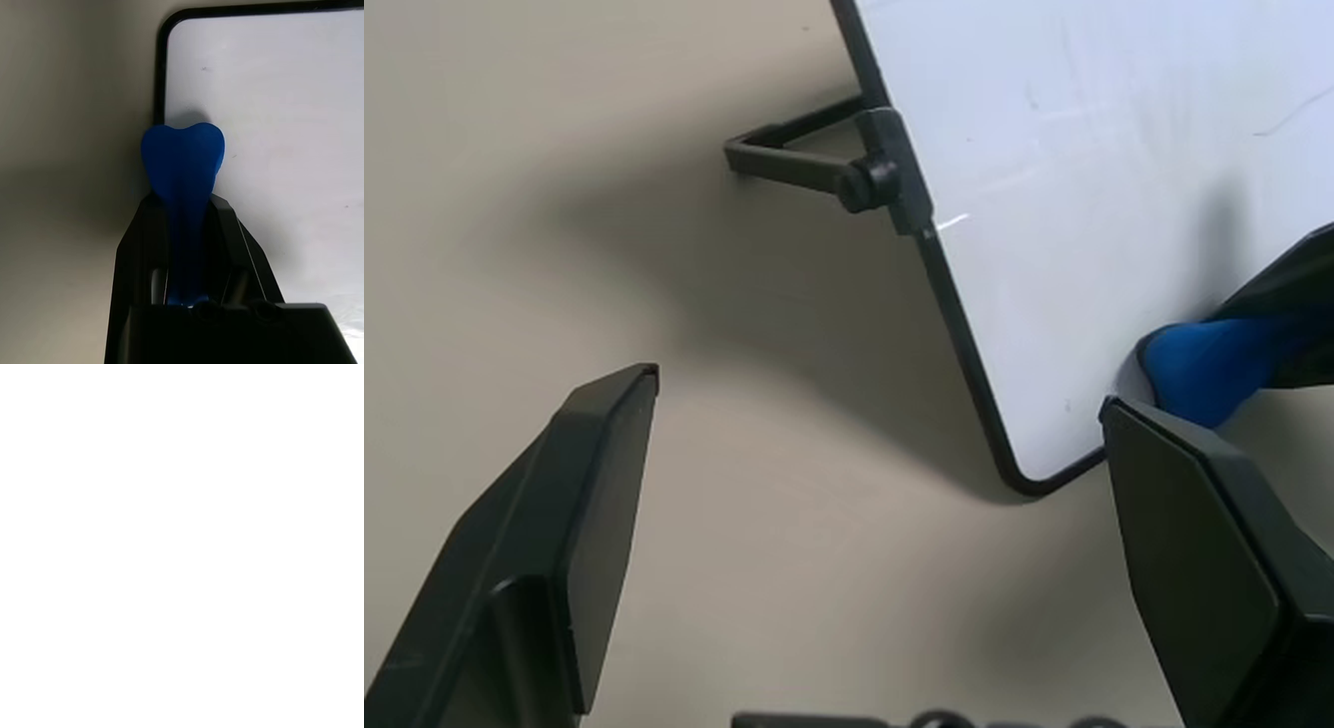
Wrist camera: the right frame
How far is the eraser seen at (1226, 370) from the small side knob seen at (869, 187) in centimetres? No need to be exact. 14 cm
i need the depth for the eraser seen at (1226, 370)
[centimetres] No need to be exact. 26 cm
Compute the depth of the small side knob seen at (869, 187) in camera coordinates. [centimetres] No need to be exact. 20 cm
